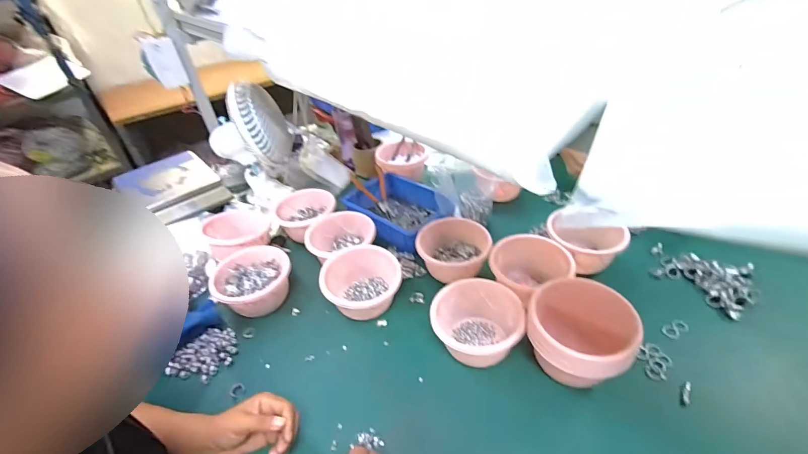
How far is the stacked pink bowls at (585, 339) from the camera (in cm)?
57.7
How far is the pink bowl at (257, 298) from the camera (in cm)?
75.6
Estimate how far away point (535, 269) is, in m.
0.651
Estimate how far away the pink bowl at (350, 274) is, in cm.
71.8
